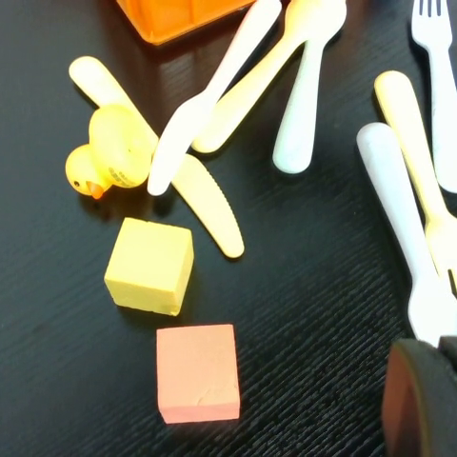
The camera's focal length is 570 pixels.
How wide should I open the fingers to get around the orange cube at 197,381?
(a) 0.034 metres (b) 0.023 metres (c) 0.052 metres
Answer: a
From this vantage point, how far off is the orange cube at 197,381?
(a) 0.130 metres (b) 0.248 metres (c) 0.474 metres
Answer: b
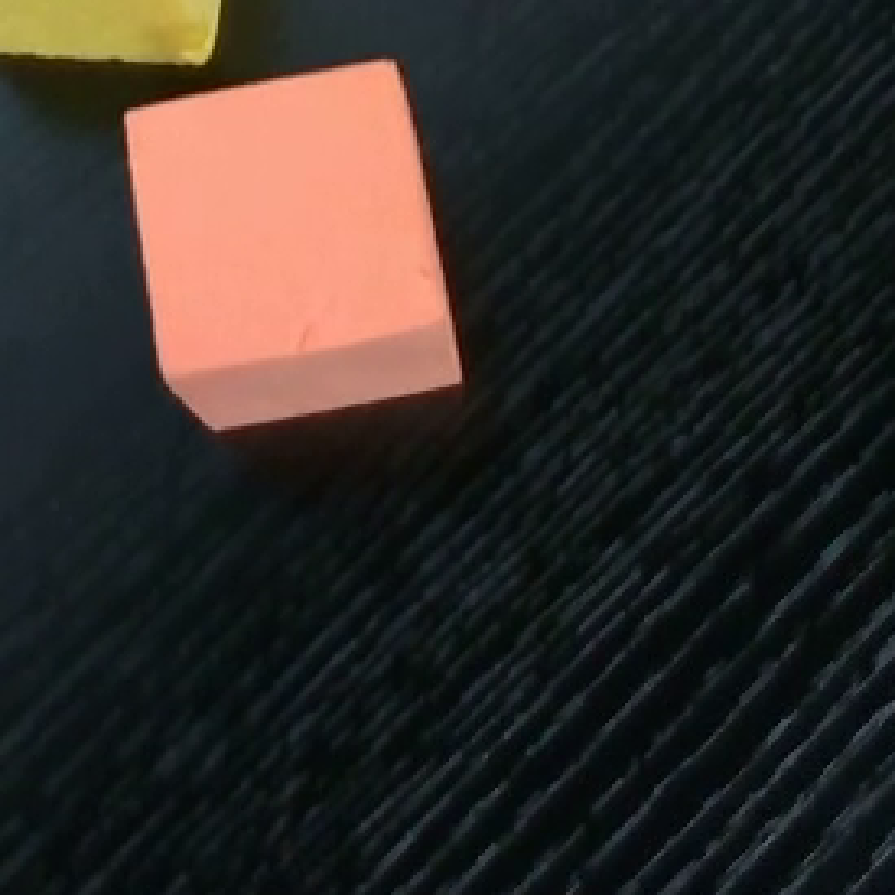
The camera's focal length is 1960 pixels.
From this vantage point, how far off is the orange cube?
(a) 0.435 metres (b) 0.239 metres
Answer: b
